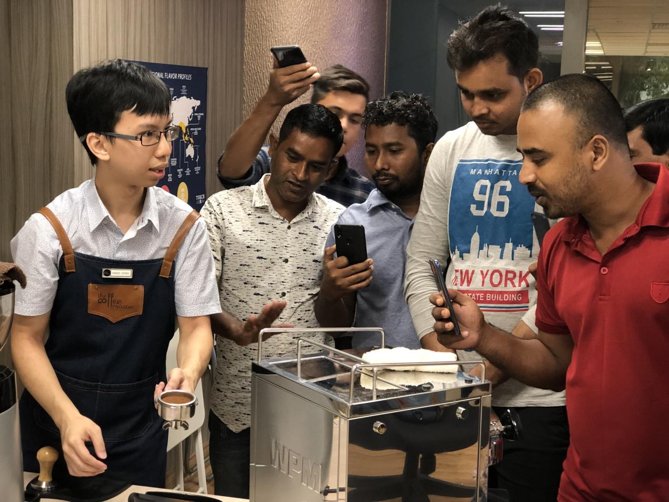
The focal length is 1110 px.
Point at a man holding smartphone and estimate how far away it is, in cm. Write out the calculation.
Pixel: (383, 224)
Opposite edges: (359, 344), (406, 93)
Size in pixels = sqrt((406 - 359)**2 + (344 - 93)**2) = 255 px
Physical size ~ 59.7 cm
Depth = focal length * physical size / size in pixels = 1110 * 59.7 / 255 = 259.9 cm
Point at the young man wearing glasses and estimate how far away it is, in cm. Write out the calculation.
Pixel: (112, 290)
Opposite edges: (95, 481), (132, 63)
Size in pixels = sqrt((132 - 95)**2 + (481 - 63)**2) = 420 px
Physical size ~ 83.1 cm
Depth = focal length * physical size / size in pixels = 1110 * 83.1 / 420 = 219.6 cm
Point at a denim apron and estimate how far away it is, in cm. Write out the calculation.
Pixel: (110, 358)
Opposite edges: (97, 476), (116, 259)
Size in pixels = sqrt((116 - 97)**2 + (476 - 259)**2) = 218 px
Physical size ~ 43.1 cm
Depth = focal length * physical size / size in pixels = 1110 * 43.1 / 218 = 219.5 cm
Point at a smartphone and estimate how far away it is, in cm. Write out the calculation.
Pixel: (444, 292)
Opposite edges: (432, 259), (459, 335)
Size in pixels = sqrt((459 - 432)**2 + (335 - 259)**2) = 81 px
Physical size ~ 13.4 cm
Depth = focal length * physical size / size in pixels = 1110 * 13.4 / 81 = 183.6 cm
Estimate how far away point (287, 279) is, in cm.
260.1
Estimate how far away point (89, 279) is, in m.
2.172
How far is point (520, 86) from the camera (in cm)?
229.8
